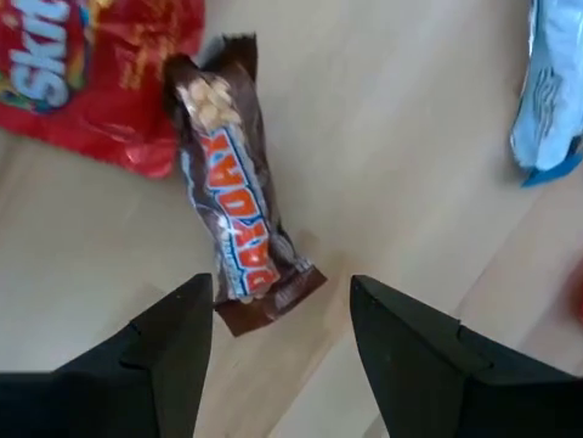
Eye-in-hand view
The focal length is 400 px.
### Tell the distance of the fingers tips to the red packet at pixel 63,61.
8.9 cm

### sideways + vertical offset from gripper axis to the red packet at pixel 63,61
6.2 cm left / 6.0 cm up

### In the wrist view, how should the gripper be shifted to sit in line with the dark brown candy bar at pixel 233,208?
1.4 cm left / 1.9 cm up

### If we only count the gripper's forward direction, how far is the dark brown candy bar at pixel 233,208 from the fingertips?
1.7 cm

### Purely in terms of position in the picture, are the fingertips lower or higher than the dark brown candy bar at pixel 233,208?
lower

